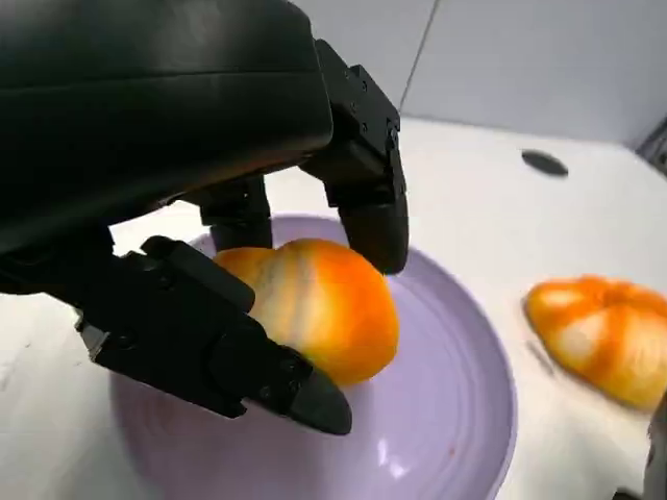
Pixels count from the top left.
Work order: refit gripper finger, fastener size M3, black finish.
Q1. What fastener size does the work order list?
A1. The work order lists fastener size M3.

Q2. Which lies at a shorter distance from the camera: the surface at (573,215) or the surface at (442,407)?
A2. The surface at (442,407).

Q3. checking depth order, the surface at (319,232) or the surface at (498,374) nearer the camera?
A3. The surface at (498,374).

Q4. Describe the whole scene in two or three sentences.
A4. A black robotic gripper holds an orange and cream-coloured item that looks like a bread roll over a round lilac plate. The plate sits on a white surface, and a similar orange and cream item lies to the right. A pale wall or panel stands in the background.

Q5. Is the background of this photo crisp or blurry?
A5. The background looks soft and blurry.

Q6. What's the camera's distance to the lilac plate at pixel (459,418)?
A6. 8.2 in.

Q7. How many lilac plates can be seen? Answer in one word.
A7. One

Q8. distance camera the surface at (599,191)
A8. 16.6 in.

